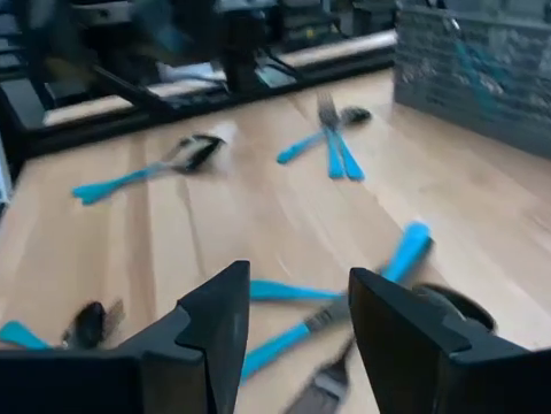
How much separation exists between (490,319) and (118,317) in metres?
0.291

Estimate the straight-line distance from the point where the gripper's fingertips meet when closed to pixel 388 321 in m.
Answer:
0.035

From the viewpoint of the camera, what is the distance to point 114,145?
0.558 meters

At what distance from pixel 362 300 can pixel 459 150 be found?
16.06 inches

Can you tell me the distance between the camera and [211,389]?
62 millimetres

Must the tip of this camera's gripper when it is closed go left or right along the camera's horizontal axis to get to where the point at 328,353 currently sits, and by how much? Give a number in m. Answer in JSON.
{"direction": "right", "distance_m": 0.030}

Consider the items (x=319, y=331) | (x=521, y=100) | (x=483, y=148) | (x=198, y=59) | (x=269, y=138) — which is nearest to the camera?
(x=198, y=59)

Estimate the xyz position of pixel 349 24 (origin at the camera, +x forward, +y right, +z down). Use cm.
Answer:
(242.9, 48.1, -118.6)

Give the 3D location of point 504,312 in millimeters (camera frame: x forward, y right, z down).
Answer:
(276, 169, 78)

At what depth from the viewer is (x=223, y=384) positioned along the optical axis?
7.1 centimetres

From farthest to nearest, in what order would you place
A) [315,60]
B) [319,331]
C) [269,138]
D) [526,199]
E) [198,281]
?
[315,60] → [269,138] → [526,199] → [198,281] → [319,331]

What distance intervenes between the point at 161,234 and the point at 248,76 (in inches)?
12.71

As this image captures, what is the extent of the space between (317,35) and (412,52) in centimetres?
185.1

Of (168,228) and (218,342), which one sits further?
(168,228)

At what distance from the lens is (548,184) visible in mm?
376

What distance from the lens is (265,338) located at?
0.926ft

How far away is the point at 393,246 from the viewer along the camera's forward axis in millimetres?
338

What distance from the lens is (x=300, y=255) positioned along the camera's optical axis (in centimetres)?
34.3

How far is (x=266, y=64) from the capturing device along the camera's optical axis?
637 millimetres

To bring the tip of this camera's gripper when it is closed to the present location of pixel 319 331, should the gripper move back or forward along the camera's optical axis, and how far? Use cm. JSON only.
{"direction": "forward", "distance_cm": 17.3}

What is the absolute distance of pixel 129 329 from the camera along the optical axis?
0.993 feet

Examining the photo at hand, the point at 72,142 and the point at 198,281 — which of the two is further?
the point at 72,142

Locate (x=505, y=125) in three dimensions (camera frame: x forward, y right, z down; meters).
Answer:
(0.429, 0.263, -0.093)

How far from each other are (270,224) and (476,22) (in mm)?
314

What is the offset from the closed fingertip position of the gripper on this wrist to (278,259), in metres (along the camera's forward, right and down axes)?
(0.234, -0.006, 0.029)

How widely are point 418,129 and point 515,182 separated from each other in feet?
0.465

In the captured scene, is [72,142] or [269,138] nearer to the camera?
[269,138]
